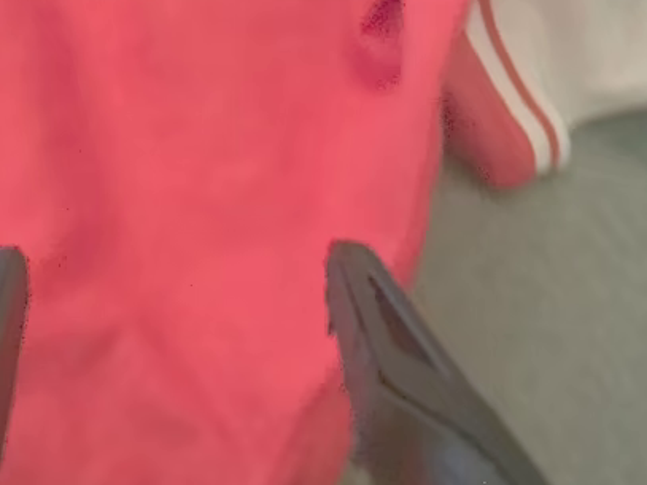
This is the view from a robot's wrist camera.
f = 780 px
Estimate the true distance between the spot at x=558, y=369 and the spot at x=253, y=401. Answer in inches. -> Approximately 3.6 inches.
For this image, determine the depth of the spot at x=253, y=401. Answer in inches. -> Somewhere near 5.2 inches.
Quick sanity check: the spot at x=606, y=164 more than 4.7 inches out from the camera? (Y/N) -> Y
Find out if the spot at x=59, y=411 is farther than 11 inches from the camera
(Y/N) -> N
